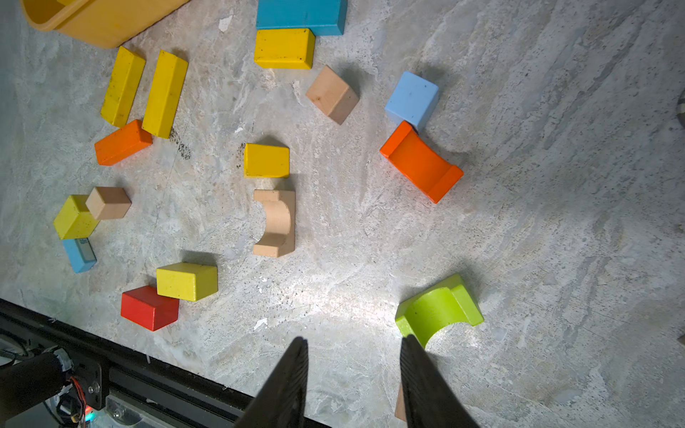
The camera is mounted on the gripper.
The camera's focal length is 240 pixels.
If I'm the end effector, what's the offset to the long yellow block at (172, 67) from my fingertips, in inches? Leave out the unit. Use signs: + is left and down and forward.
(8.0, -4.1, 9.9)
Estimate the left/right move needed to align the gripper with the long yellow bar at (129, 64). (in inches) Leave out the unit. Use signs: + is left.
10.7
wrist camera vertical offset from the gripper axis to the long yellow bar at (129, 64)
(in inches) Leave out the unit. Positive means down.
-4.2
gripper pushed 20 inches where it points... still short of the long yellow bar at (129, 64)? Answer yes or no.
No
